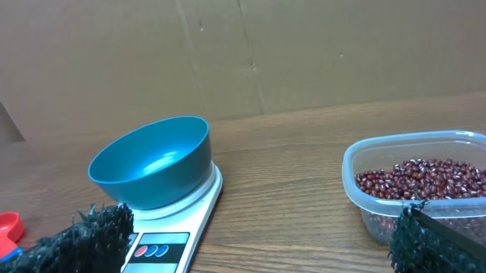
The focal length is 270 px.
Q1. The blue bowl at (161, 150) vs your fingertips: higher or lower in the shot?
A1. Higher

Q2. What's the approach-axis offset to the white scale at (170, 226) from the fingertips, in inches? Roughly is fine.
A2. 7in

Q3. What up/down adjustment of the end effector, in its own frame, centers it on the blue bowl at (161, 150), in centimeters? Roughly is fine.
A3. 16cm down

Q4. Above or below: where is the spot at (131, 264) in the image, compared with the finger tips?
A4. Below

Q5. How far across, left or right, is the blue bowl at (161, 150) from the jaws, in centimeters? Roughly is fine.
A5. 18cm to the left

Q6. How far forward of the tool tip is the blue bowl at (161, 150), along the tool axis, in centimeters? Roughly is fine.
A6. 32cm

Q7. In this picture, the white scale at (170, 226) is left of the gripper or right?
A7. Left

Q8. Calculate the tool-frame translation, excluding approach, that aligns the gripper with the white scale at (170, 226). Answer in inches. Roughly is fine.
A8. 5in to the left; 8in down

